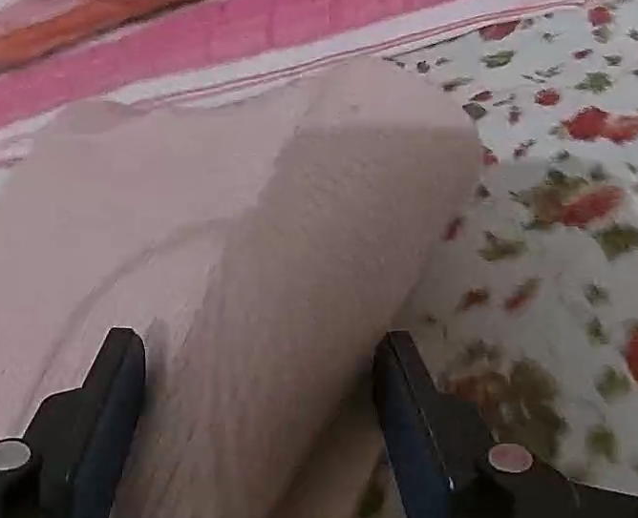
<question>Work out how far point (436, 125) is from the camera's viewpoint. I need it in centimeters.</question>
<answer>15.9 centimeters.</answer>
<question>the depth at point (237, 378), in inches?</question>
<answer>4.6 inches.</answer>
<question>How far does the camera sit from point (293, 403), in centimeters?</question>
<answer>11.8 centimeters.</answer>
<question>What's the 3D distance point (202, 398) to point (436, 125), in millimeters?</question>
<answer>97 millimeters.</answer>
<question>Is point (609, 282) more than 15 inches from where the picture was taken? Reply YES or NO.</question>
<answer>NO.</answer>
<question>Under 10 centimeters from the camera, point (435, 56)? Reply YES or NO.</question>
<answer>NO.</answer>
